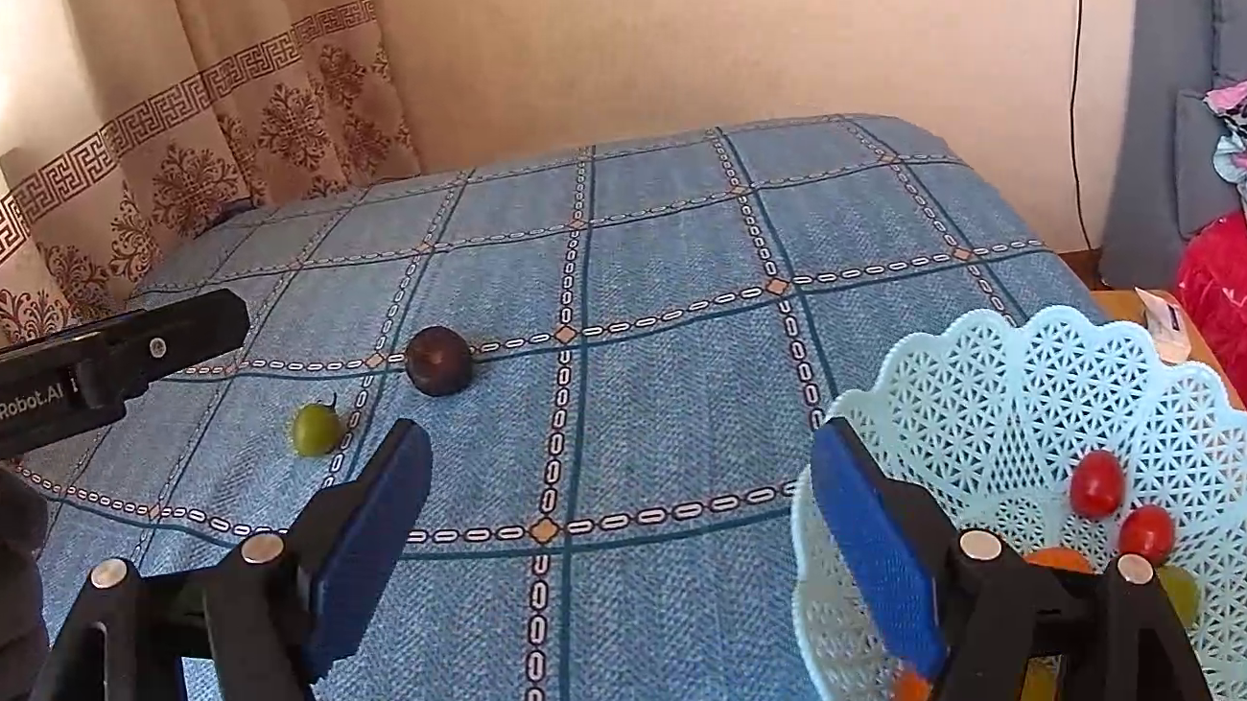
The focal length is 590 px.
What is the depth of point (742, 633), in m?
0.18
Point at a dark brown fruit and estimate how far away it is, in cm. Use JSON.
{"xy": [438, 362], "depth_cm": 31.7}
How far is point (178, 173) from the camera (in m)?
0.61
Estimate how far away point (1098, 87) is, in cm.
100.0
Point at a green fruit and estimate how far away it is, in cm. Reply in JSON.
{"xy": [316, 426], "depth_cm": 28.8}
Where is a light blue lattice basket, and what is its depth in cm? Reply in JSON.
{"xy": [987, 413], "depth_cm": 21.0}
